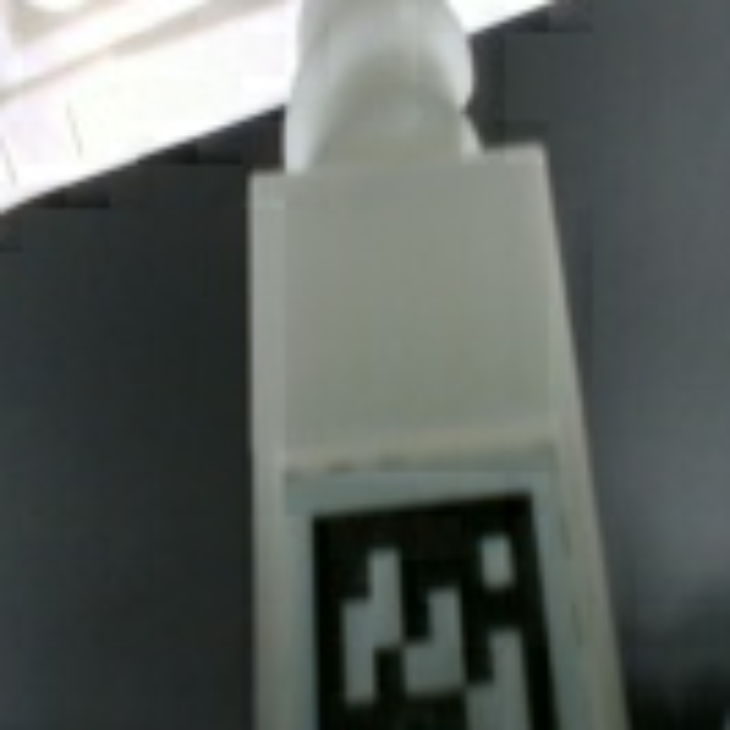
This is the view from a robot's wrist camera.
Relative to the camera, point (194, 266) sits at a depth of 32 cm.
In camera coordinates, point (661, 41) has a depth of 31 cm.
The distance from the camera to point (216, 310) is 33 cm.
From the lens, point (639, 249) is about 35 cm away.
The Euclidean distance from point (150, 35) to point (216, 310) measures 9 cm.
